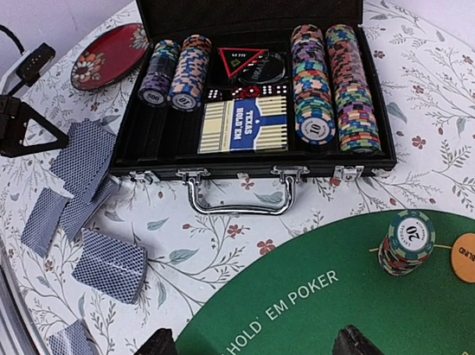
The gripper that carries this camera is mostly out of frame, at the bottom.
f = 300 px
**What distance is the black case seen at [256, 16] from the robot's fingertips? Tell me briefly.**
About 37.2 cm.

